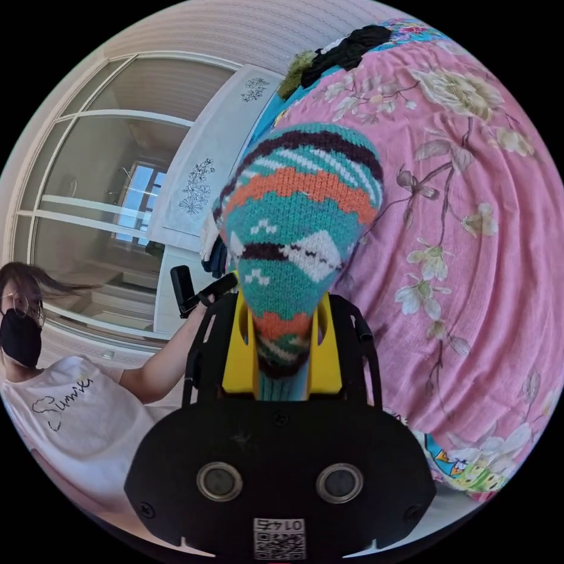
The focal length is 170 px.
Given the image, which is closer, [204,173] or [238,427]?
[238,427]

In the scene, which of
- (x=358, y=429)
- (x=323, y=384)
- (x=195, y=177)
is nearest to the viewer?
(x=358, y=429)

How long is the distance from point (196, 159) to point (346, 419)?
147.8cm

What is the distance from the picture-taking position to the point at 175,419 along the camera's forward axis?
0.127 feet

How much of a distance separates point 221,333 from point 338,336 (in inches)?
2.31

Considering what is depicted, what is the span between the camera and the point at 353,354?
0.069 m

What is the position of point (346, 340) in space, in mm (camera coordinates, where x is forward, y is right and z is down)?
(76, 32, 29)

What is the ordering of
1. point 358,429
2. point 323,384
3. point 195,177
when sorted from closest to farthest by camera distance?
point 358,429 → point 323,384 → point 195,177

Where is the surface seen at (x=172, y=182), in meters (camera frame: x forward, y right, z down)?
(0.947, -0.797, -0.731)

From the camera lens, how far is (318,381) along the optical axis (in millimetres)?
60

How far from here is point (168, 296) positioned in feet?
4.144

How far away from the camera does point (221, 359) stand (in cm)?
6.7

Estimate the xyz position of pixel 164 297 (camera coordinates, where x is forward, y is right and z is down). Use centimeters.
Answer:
(125.2, -102.7, 13.0)

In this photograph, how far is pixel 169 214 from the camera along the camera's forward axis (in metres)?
1.006

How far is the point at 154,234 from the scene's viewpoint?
1000mm

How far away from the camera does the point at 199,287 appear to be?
1.322 meters

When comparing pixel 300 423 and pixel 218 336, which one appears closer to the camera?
pixel 300 423

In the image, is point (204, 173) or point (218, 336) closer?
point (218, 336)

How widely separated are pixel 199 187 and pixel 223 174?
0.682 feet

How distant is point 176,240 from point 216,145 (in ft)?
2.592

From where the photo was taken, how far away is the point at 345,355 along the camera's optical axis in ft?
0.226

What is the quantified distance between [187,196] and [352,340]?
1350 millimetres

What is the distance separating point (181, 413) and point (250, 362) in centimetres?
3.5
